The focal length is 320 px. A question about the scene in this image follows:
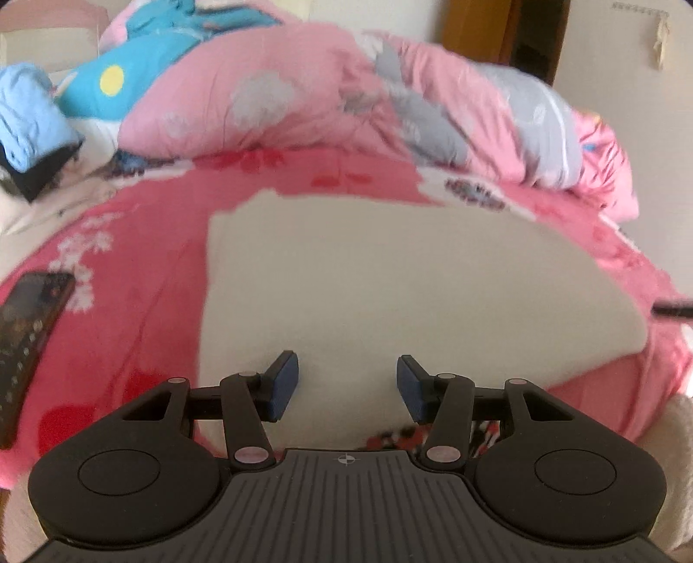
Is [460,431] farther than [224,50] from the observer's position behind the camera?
No

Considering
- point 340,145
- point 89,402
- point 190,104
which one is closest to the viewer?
point 89,402

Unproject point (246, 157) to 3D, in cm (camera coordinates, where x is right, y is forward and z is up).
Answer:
(-16.9, 49.4, 21.8)

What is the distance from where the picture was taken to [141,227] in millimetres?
288

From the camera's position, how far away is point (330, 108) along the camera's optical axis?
0.49m

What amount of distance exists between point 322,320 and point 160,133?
0.41m

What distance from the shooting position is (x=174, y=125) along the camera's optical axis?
38.1 centimetres

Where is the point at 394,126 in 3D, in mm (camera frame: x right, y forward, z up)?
(87, 555, 305)

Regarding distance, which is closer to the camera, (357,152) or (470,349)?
(470,349)

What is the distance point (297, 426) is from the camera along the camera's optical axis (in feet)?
0.46

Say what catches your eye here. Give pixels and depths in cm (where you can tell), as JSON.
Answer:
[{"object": "quilt", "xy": [303, 100], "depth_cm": 44.0}, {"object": "turquoise pillow", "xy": [130, 74], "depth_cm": 37.1}, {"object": "plain cream garment", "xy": [390, 282], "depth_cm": 23.7}, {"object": "phone", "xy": [26, 338]}]

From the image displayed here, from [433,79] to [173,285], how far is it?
0.60 m

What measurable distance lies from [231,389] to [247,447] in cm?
2.9

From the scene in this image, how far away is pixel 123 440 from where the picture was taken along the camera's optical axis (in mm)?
57

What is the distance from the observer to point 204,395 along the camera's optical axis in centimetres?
9.0

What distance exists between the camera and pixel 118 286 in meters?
0.21

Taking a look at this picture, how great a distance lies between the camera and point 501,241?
0.34 meters

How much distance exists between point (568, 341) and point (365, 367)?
182 mm
